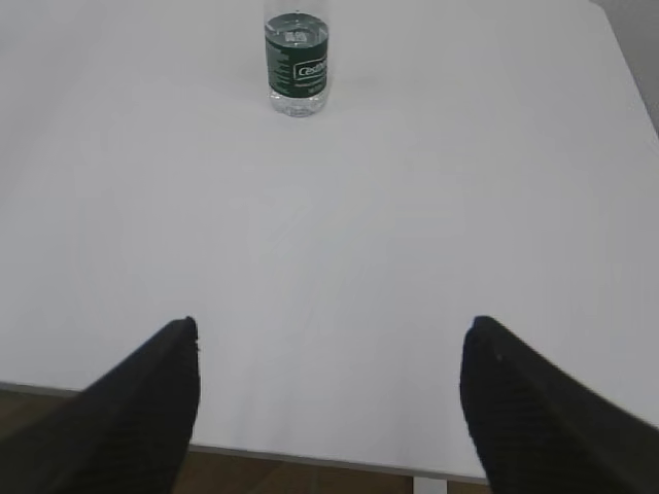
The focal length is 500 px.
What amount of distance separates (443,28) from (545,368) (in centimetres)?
59.9

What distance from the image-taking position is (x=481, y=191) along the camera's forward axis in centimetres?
45.0

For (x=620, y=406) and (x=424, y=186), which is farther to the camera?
(x=424, y=186)

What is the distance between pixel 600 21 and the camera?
63.3 centimetres

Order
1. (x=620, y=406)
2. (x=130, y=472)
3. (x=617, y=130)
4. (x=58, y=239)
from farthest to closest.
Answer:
(x=617, y=130), (x=58, y=239), (x=620, y=406), (x=130, y=472)

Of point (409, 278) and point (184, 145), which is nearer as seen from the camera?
point (409, 278)

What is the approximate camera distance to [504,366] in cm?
9.2

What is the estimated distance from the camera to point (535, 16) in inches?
25.04

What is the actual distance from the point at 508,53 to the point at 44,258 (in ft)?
1.697

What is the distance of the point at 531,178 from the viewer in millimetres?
461

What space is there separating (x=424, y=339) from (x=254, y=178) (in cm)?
20.8

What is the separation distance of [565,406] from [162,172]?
43.2 centimetres

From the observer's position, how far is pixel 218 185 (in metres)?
0.450

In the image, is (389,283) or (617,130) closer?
(389,283)

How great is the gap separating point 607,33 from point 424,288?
44.9cm

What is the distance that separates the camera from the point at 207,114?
50.8 centimetres

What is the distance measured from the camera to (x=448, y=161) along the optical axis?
1.553ft

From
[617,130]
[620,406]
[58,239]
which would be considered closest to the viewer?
[620,406]

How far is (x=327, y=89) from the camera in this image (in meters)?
0.539

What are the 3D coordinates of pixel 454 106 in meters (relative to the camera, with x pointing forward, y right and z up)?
(0.524, 0.127, 0.127)

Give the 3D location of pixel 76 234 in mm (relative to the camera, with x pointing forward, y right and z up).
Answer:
(413, -207, -4)

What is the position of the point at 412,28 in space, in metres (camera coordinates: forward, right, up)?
(0.613, 0.097, 0.242)

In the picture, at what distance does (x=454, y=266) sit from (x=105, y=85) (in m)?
0.399
